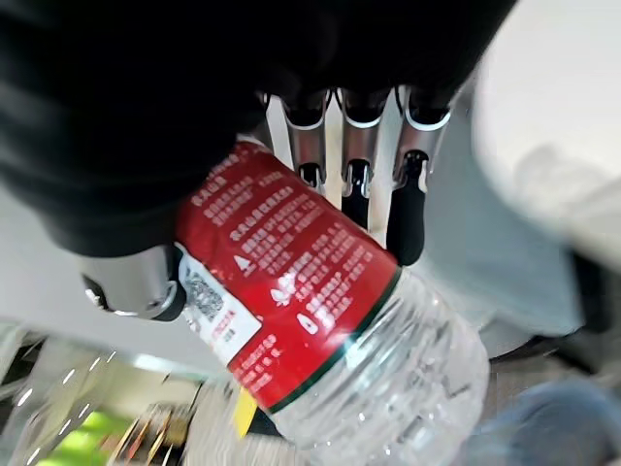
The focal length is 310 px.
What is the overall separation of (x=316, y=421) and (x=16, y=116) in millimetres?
83

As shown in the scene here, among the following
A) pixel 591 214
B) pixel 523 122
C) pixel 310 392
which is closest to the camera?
pixel 310 392

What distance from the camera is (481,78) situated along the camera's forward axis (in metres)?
0.362

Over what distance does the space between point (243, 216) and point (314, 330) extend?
3.4 centimetres

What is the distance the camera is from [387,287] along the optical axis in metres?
0.077

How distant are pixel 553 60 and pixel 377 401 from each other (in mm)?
369

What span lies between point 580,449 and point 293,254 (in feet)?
2.230

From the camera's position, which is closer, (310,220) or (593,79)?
(310,220)

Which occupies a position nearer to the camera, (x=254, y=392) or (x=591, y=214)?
(x=254, y=392)

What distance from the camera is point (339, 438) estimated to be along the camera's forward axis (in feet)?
0.248

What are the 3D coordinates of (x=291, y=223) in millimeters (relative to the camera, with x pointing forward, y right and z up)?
(77, -1, 6)

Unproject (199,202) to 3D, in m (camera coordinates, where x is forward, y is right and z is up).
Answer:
(0.083, -0.027, 0.012)

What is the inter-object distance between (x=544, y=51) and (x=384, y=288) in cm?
37.0

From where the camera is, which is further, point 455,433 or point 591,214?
point 591,214

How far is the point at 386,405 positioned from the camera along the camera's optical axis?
0.252 ft

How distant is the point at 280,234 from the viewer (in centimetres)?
7.5

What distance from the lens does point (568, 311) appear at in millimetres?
561

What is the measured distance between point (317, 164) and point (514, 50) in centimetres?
34.5

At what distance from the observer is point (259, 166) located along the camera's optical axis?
8.8cm

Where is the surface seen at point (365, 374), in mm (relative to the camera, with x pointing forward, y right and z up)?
(74, 16, -31)

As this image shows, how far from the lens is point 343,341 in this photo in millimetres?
74

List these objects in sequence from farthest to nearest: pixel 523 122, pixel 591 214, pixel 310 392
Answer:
pixel 523 122 > pixel 591 214 > pixel 310 392

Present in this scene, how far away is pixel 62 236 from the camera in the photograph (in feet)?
0.210
